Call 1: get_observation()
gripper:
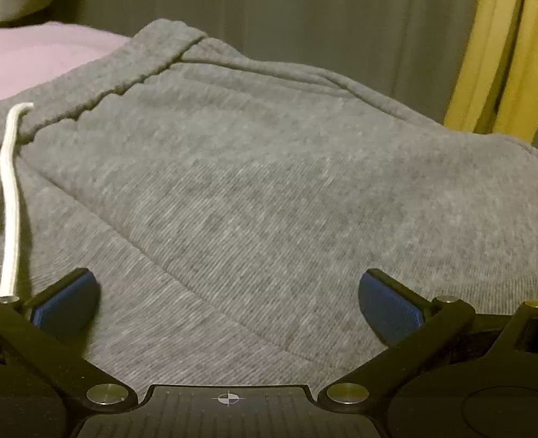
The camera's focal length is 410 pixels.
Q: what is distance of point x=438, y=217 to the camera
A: 7.3 inches
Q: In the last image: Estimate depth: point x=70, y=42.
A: 15.0 inches
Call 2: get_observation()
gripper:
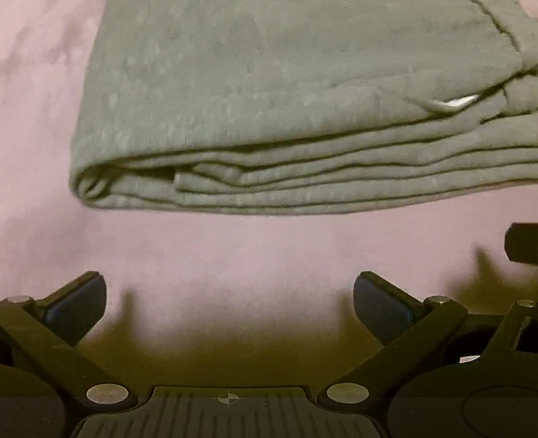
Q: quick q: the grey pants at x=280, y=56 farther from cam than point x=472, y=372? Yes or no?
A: Yes
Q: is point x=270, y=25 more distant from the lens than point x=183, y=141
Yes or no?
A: Yes
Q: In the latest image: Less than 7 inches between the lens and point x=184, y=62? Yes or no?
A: No
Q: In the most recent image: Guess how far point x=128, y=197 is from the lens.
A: 8.1 inches
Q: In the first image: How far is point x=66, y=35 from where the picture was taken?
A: 16.0 inches
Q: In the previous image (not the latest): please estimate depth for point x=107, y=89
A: 8.8 inches
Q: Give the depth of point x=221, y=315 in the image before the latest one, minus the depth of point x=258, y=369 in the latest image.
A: -2.2 inches
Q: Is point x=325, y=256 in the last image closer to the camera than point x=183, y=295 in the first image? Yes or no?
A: No
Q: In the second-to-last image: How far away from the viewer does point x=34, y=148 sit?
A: 6.9 inches
